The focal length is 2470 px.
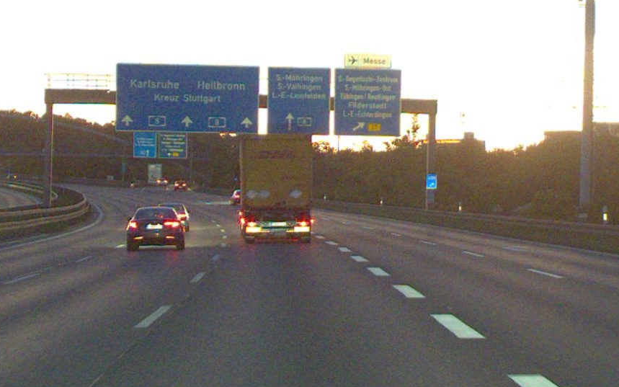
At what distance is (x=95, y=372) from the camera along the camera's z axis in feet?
70.6

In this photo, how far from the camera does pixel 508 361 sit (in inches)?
892

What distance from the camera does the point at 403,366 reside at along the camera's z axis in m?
22.1

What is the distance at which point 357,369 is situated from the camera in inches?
852

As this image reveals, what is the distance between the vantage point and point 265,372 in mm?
21362

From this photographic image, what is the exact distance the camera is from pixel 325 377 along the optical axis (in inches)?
811

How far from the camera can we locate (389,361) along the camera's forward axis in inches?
894

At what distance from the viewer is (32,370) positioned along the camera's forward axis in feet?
71.3
